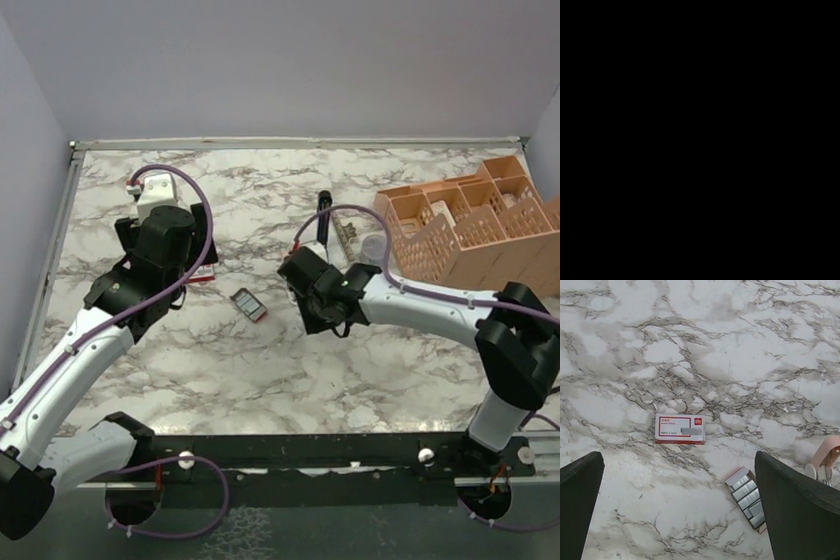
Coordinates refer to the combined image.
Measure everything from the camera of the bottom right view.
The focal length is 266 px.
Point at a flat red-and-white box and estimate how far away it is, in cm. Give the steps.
Position in the image: (680, 429)
Edges: (655, 428), (704, 429)
Apparent size = √((704 - 655)² + (429 - 428)²) = 49 px
True size ≈ 6.6 cm
Depth = focal length · true size / apparent size = 266 · 6.6 / 49 = 35.8 cm
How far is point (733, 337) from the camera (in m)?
0.414
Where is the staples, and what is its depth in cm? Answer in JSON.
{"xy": [749, 492], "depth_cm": 35.6}
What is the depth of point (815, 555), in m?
0.079
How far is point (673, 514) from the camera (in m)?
0.347
